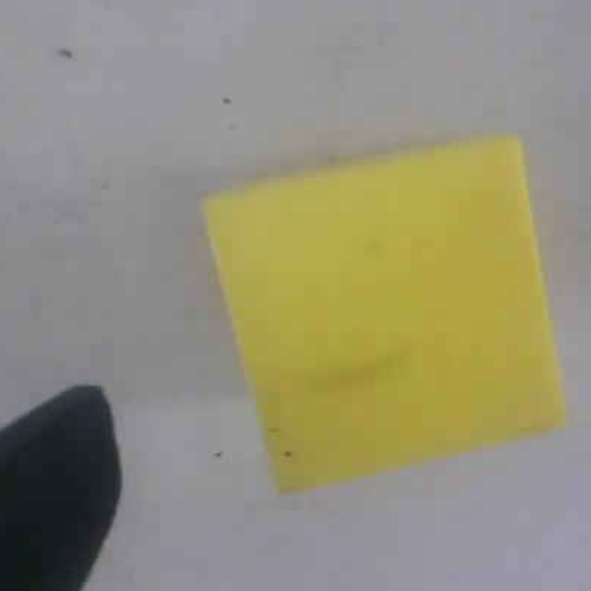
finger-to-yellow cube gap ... 3.2 cm
